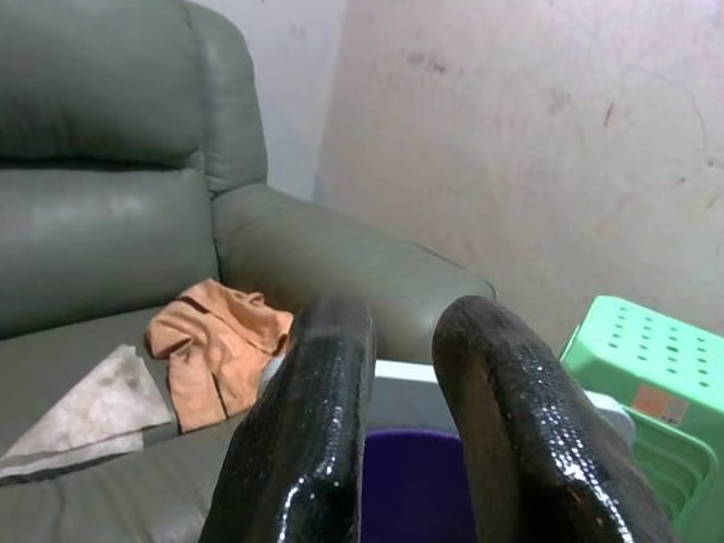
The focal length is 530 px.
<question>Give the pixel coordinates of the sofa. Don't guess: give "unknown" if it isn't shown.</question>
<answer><71, 159></answer>
